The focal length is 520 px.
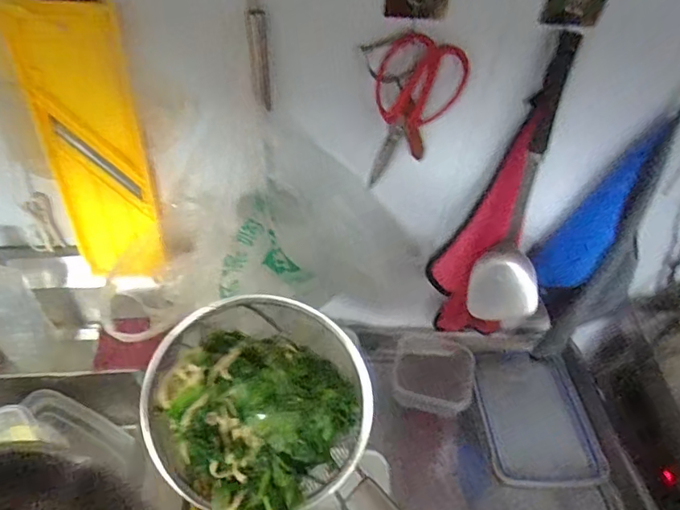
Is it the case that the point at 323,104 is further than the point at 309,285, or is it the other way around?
the point at 309,285

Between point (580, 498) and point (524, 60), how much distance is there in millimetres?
657

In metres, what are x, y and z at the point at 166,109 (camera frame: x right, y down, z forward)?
(-0.195, -0.164, 0.585)

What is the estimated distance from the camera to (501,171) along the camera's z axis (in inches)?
25.50

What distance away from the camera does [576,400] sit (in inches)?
34.85

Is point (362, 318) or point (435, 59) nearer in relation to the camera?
point (435, 59)

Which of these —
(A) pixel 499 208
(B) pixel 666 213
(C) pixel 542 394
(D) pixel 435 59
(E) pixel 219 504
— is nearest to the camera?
(E) pixel 219 504

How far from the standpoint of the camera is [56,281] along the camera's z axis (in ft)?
2.518

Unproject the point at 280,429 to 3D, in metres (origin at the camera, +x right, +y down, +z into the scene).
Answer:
(-0.055, 0.161, 0.479)

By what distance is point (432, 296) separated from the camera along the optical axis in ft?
2.932

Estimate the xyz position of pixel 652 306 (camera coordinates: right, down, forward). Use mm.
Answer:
(564, 94, 936)

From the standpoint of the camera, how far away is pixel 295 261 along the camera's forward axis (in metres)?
0.670

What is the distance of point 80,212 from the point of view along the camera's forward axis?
63.4cm

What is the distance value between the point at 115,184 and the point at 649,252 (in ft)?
2.744

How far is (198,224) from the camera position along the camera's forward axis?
654mm

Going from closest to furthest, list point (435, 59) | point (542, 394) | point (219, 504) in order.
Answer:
point (219, 504)
point (435, 59)
point (542, 394)

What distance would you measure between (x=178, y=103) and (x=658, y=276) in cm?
81.1

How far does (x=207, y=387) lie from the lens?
0.473 m

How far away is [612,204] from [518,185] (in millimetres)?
156

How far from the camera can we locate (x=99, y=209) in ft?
2.083

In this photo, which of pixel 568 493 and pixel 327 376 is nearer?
pixel 327 376

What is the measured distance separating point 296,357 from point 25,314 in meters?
0.440

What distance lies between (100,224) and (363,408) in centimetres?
40.6
